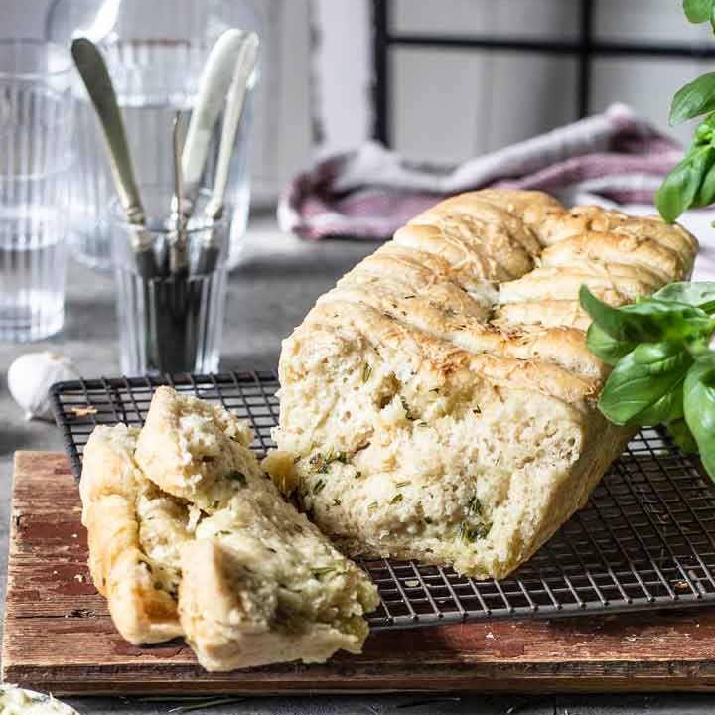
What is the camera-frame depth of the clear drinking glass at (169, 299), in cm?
145.7
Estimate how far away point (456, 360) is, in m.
1.256
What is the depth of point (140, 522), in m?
1.209
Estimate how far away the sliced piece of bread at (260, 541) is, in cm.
119.4
